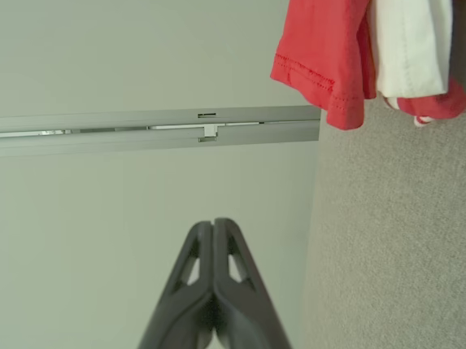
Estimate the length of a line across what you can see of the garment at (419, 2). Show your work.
True span ≈ 3.1 cm
Opposite edges: (371, 2), (451, 2)
Span in the image = 451 - 371 = 80 px
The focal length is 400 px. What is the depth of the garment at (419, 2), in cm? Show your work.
Depth = focal length · true span / span in the image = 400 · 3.1 / 80 = 15.5 cm
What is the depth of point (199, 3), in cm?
52.3
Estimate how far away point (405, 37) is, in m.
0.152
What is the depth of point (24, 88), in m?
0.542
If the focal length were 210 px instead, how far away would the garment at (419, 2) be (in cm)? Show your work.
Depth = focal length · true span / span in the image = 210 · 3.1 / 80 = 8.1 cm
